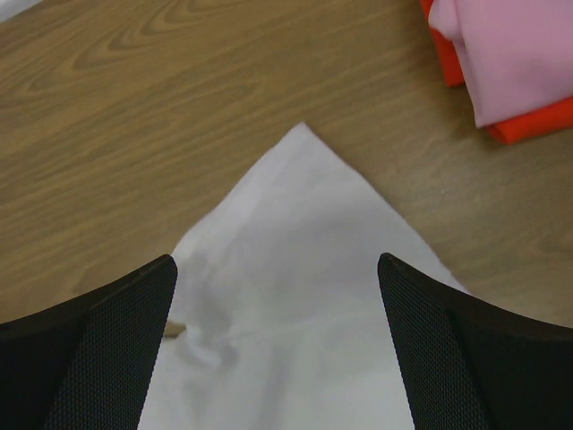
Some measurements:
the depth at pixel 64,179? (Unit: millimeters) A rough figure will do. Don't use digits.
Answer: two hundred seventy-seven millimetres
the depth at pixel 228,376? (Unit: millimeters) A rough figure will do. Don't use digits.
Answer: two hundred forty-seven millimetres
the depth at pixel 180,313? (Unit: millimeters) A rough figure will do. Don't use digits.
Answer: two hundred fifty-five millimetres
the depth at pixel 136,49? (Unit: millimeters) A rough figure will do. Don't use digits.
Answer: two hundred sixty-four millimetres
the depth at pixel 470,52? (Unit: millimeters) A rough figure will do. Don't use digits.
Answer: one hundred seventy millimetres
